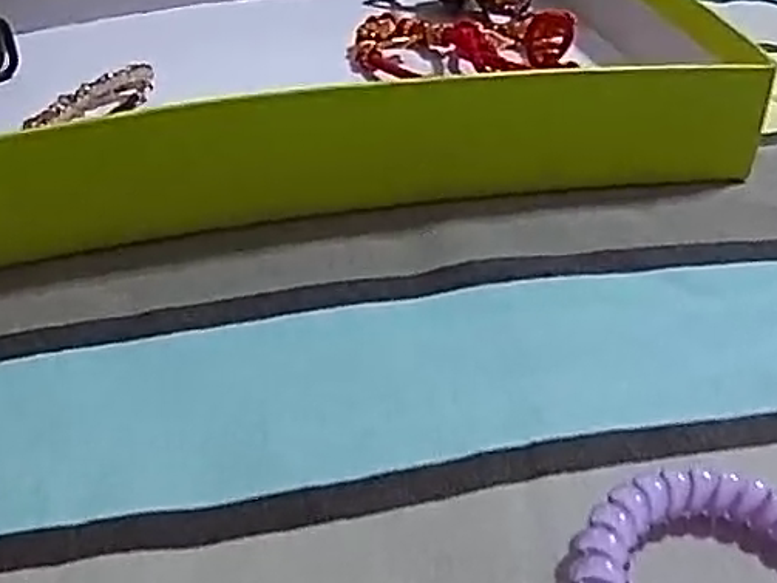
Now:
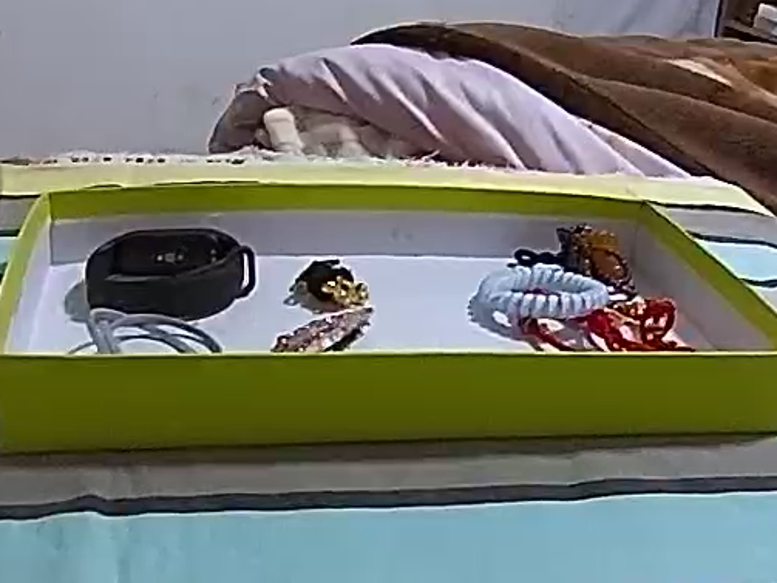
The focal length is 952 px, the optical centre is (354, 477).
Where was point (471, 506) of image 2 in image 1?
[256, 324]
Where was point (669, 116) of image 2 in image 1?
out of view
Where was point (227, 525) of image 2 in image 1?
out of view
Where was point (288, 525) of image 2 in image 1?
out of view
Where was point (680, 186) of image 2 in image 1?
out of view
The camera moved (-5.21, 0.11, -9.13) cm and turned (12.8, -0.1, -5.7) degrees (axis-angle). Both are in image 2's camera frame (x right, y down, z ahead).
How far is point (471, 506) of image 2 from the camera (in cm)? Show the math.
In image 1: (256, 324)
Lens distortion: small
Corrected for the turn = (256, 324) rotated by (-12.8, 0.1, 5.7) degrees = (264, 529)
Disparity in x = 264 - 471 = -207 px
Pixels from centre = 264 - 354 = -90 px
Depth = (focal length * move right - pixels from centre * move ahead) / disparity = (952 * (-5.21) - (-90) * (-9.13)) / (-207) = (-4959.92 - 821.7) / (-207) = -5781.62 / (-207) = 27.9 cm
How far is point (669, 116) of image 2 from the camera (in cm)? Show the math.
In image 1: out of view, so can't triangulate
Depth by eye ~ 72.7 cm
